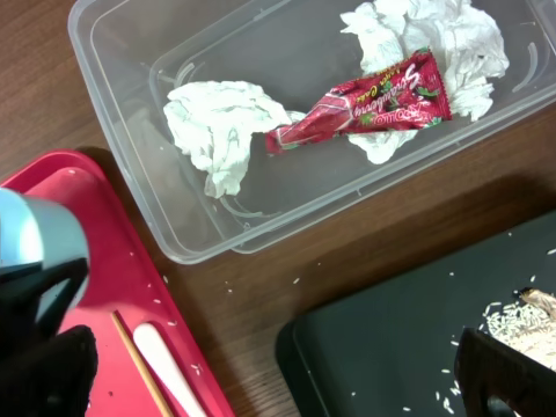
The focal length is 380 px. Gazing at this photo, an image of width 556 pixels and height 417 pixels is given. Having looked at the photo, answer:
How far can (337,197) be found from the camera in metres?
0.291

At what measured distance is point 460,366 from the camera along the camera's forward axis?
0.094 metres

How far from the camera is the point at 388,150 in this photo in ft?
0.928

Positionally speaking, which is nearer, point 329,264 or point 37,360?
point 37,360

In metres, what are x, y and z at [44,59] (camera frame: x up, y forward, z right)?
(0.142, 0.353, -0.223)

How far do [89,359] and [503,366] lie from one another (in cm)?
9.4

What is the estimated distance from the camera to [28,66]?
0.356 meters

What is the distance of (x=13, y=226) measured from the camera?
9.99 inches

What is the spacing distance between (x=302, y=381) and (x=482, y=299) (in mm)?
154

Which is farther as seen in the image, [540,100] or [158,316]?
[158,316]

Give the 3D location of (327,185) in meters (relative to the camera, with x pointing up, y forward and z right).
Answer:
(0.018, 0.307, 0.040)

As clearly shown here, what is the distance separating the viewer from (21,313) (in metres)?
0.211

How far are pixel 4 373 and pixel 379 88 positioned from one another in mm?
266

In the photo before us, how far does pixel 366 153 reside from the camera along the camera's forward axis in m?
0.302

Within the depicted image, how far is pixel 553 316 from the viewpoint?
0.912 ft

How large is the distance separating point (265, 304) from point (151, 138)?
0.161 metres

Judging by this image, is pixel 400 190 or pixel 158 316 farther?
pixel 158 316

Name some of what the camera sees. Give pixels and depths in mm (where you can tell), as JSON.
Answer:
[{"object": "clear rectangular plastic tub", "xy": [129, 138]}, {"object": "shallow black rectangular tray", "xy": [395, 336], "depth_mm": 296}]
